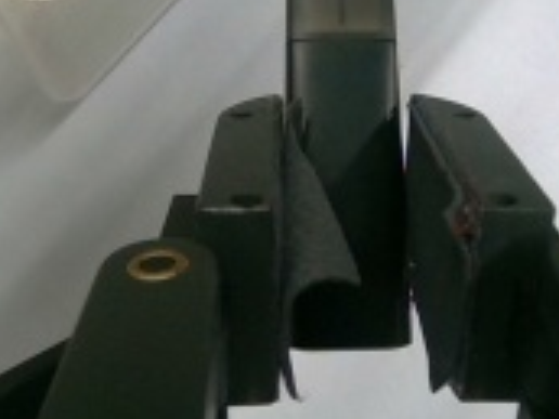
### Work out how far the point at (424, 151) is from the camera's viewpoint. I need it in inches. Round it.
The z-distance from the camera to the point at (424, 151) is 4 inches.

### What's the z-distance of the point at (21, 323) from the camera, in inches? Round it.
The estimated depth of the point at (21, 323) from the camera is 7 inches.

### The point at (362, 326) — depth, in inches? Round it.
The estimated depth of the point at (362, 326) from the camera is 4 inches.

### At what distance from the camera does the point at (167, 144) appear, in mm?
The z-distance from the camera to the point at (167, 144) is 184 millimeters.

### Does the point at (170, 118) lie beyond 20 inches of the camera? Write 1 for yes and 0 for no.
0

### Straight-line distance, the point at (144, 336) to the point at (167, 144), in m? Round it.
The actual distance between the point at (144, 336) and the point at (167, 144) is close to 0.12 meters.

